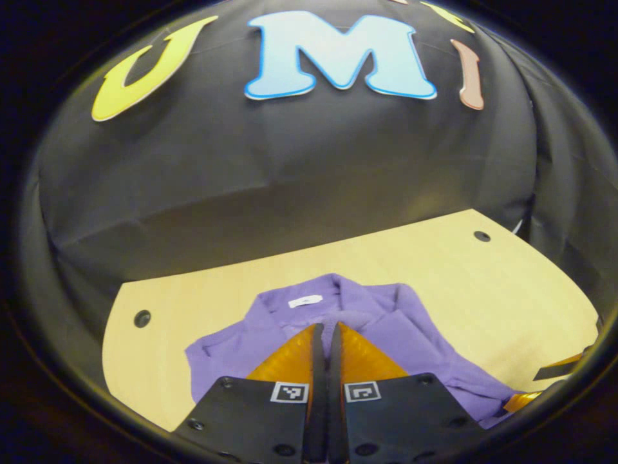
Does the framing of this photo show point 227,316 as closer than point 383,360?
No

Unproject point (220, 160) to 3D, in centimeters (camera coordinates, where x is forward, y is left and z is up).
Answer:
(33.2, 16.4, 14.7)

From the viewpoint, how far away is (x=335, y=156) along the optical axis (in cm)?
38.5

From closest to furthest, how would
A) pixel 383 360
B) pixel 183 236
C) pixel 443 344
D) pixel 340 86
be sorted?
pixel 383 360, pixel 443 344, pixel 340 86, pixel 183 236

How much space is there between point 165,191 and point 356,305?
428mm

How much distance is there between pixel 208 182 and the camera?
34.8 cm

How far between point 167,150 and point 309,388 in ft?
1.414

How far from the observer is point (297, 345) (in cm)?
11.0

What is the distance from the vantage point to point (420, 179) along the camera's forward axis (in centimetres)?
45.2

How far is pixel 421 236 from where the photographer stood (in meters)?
0.476

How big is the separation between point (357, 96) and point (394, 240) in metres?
0.387

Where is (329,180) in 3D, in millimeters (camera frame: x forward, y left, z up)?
(411, -42, 120)

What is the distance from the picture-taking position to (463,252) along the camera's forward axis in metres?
0.396

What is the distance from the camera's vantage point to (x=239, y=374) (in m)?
0.194

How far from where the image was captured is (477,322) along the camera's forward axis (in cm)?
22.9

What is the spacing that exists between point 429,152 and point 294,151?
33.0 centimetres

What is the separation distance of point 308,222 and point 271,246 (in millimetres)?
106

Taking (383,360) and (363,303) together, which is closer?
(383,360)

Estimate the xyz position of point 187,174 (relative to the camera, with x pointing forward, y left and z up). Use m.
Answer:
(0.327, 0.232, 0.122)

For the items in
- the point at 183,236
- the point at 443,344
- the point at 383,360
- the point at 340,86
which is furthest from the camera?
the point at 183,236

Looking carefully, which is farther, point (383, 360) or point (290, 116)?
point (290, 116)

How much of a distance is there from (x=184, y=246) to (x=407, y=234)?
0.550 meters

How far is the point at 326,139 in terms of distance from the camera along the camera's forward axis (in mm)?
359
